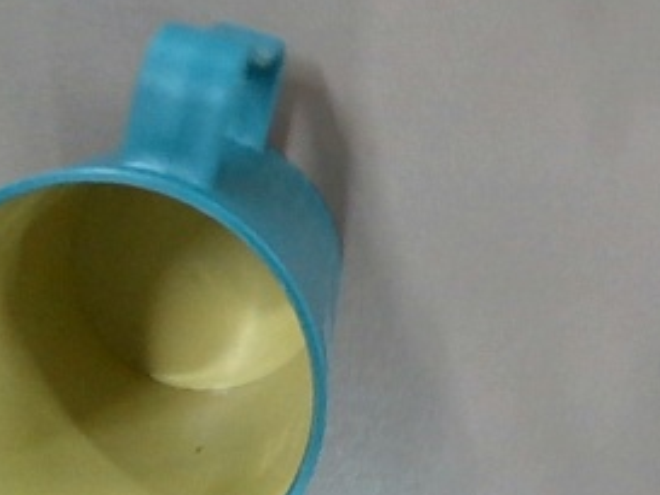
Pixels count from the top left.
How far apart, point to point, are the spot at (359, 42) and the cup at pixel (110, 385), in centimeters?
11.2 cm
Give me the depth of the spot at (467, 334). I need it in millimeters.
262 mm
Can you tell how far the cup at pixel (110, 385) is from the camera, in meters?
0.253 m
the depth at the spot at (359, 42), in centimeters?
24.7 cm
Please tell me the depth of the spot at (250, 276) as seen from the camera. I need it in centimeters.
25.5 cm
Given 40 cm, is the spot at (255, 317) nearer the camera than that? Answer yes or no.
yes
